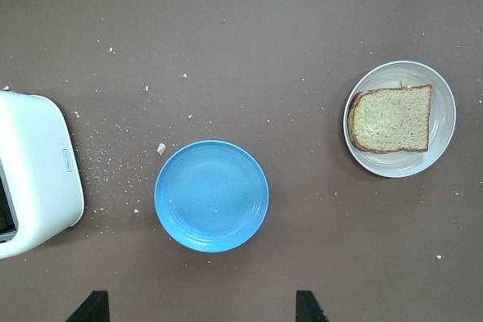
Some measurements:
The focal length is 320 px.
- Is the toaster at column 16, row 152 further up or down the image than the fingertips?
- In the image, the toaster at column 16, row 152 appears further up.
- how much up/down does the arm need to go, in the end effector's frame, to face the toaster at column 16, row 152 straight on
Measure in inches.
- Looks like 2.9 inches up.
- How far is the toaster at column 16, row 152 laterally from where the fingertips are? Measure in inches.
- About 9.9 inches to the left, I think.
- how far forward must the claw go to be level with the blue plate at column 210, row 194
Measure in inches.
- Roughly 15.9 inches ahead of the tips.
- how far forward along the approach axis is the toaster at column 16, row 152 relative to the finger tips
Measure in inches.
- 9.5 inches from the fingertips.
